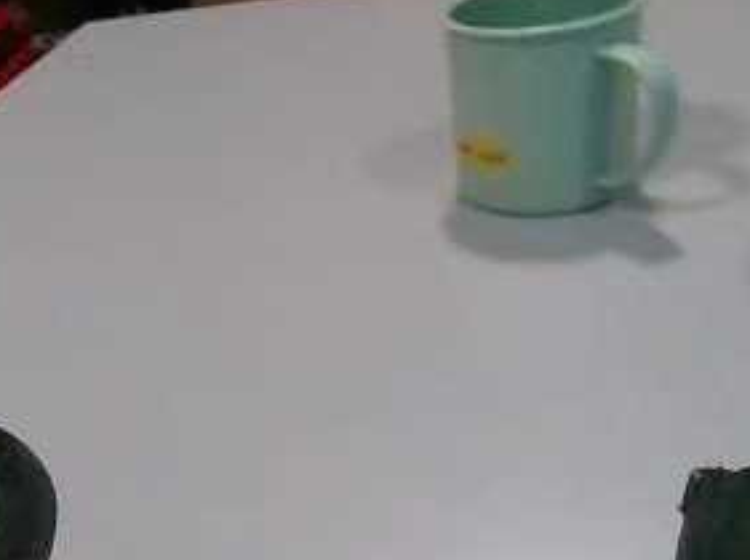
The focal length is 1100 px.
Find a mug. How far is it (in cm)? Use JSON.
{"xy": [551, 92], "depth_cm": 41.2}
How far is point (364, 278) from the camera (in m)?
0.43
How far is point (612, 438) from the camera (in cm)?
32.1
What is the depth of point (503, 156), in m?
0.44
